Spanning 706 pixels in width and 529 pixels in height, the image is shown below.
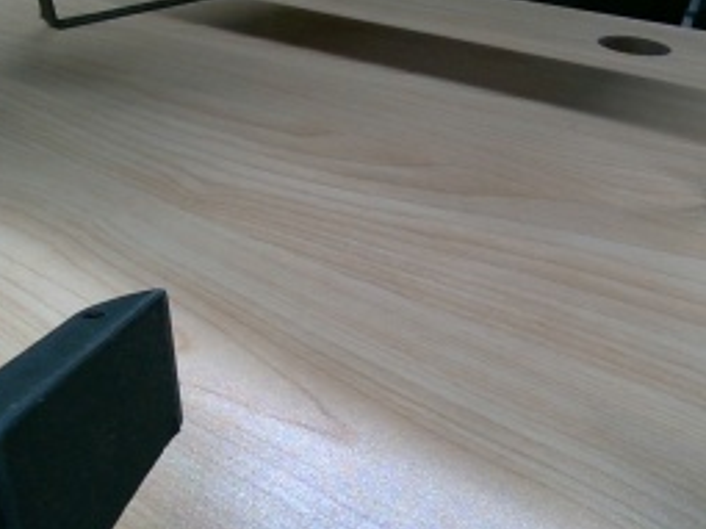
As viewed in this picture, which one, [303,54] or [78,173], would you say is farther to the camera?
[303,54]

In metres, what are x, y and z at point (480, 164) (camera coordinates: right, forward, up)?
(0.074, 0.344, 0.058)

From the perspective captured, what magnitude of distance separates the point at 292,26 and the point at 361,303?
16.67 inches

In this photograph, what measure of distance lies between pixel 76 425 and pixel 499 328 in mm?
182

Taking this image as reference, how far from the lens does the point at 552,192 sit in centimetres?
31.8

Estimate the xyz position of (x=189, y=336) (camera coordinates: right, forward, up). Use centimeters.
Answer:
(-5.9, 22.7, -2.6)

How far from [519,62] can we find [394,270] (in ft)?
1.081

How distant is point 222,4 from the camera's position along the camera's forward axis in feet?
2.134

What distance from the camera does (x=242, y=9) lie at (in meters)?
0.631

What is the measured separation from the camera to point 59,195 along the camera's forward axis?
12.37 inches

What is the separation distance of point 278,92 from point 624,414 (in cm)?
32.8

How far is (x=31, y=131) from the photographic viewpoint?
0.376 metres

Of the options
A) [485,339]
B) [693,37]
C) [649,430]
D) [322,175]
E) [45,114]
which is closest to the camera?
[649,430]

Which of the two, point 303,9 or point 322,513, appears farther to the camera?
point 303,9

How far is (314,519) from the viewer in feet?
0.544

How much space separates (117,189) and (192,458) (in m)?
0.181

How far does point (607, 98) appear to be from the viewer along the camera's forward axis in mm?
440

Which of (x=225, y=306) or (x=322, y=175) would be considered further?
(x=322, y=175)

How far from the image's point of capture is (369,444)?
0.608 ft

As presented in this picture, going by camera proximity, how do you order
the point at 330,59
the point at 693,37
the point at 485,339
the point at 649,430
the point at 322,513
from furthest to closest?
the point at 693,37 > the point at 330,59 > the point at 485,339 > the point at 649,430 > the point at 322,513

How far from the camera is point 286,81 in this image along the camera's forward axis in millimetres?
456

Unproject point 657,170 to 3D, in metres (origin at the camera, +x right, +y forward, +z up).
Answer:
(0.182, 0.343, 0.056)

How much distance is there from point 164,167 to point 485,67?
28.3cm
